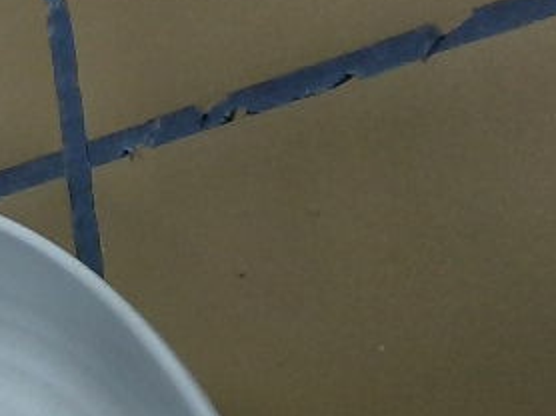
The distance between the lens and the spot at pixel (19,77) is 0.339 m.
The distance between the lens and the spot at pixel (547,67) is 0.270 m.
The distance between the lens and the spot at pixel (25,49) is 0.341 m.
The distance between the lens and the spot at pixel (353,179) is 0.282 m.
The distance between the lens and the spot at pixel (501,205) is 0.265 m.
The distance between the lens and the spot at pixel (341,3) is 0.298 m.
